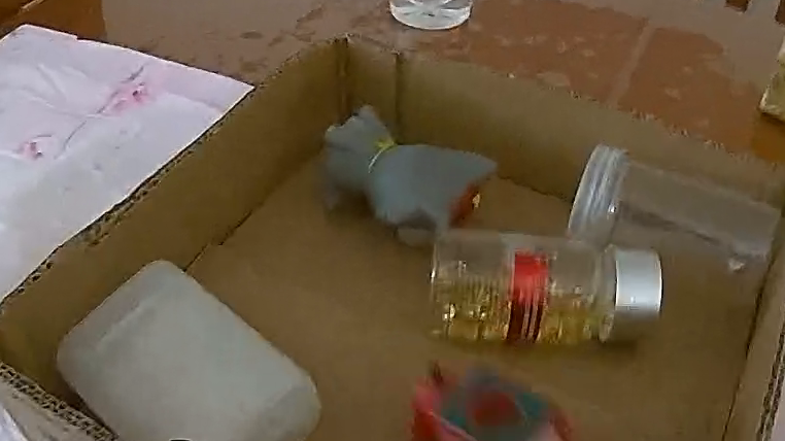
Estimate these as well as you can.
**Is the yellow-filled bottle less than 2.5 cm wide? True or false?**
false

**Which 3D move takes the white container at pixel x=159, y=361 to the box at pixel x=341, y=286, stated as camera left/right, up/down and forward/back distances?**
right by 5.4 cm, up by 2.5 cm and forward by 8.4 cm

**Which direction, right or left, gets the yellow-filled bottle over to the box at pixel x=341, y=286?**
left

